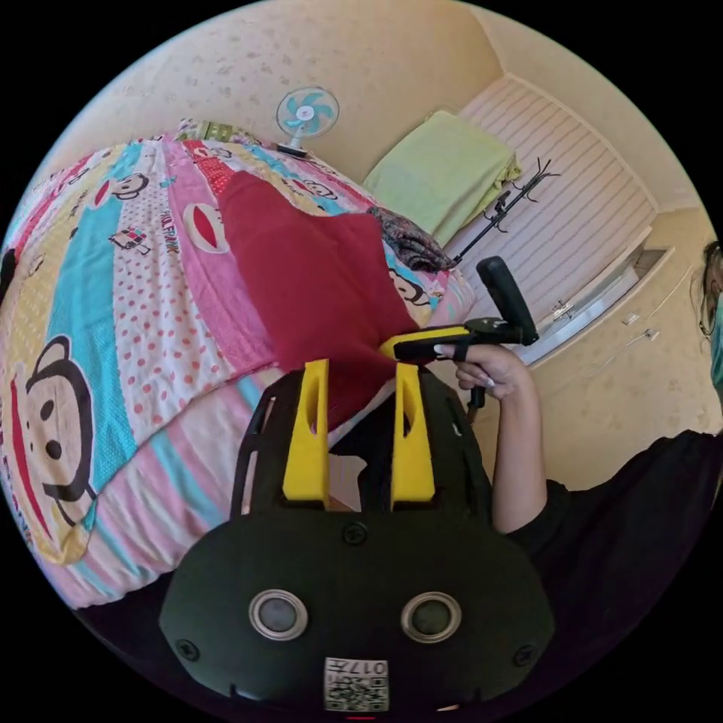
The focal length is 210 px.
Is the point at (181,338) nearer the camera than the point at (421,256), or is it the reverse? the point at (181,338)
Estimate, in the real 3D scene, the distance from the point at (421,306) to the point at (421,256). 29.6 cm
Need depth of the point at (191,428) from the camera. 15.6 cm
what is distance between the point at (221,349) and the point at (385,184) 257.8 cm
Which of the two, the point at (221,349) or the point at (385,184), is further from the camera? the point at (385,184)
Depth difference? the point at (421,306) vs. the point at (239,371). 34.8 cm
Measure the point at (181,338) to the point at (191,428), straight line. 10.4 cm
